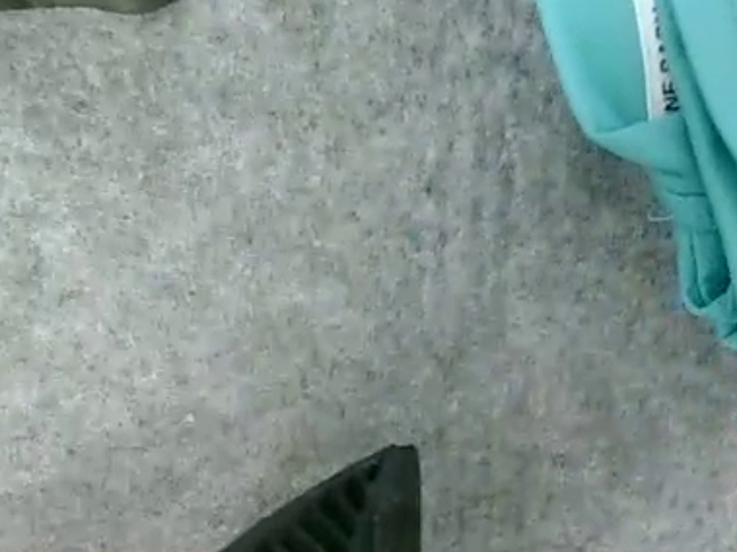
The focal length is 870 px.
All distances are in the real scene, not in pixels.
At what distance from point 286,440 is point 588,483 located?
0.084 m

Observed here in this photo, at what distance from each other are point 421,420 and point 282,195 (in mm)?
70

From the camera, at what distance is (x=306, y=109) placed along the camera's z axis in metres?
0.223

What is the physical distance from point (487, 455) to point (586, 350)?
0.132ft

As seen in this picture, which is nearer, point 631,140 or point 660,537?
point 631,140

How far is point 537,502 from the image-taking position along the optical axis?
238 millimetres

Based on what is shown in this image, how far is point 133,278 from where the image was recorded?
23.4cm

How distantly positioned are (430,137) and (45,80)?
0.093 metres

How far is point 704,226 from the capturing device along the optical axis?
6.73 inches

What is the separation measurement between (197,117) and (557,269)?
3.85 inches

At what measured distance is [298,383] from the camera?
0.775 ft

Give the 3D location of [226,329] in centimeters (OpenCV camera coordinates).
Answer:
(-3.7, 1.4, 23.5)

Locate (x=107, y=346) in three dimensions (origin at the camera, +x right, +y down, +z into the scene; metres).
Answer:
(-0.067, 0.019, 0.237)

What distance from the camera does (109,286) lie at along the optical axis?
0.234m

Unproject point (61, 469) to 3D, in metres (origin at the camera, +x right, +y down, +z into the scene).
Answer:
(-0.082, 0.052, 0.245)

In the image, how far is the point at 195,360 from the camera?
0.776 ft

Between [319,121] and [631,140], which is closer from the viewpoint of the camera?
[631,140]

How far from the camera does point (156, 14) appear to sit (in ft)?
0.725

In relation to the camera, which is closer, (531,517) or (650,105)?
(650,105)

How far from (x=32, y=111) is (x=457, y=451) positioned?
0.450ft

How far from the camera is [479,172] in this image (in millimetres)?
224
